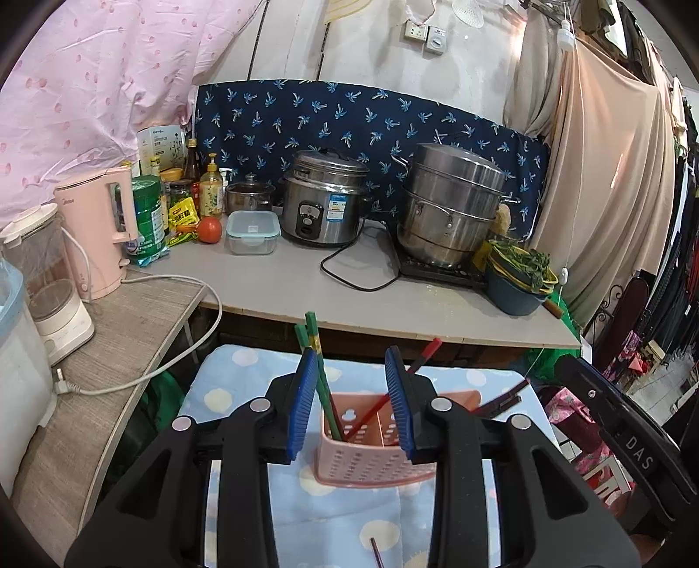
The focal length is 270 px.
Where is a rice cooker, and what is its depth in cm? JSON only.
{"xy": [323, 205], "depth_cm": 70.1}
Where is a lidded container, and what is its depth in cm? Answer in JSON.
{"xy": [251, 231], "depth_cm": 65.3}
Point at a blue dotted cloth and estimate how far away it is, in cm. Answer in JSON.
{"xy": [258, 375], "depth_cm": 42.3}
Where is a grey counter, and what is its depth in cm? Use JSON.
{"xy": [306, 283], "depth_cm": 61.8}
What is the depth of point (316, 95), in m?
0.771
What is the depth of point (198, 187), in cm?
74.4
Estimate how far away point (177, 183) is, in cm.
66.9
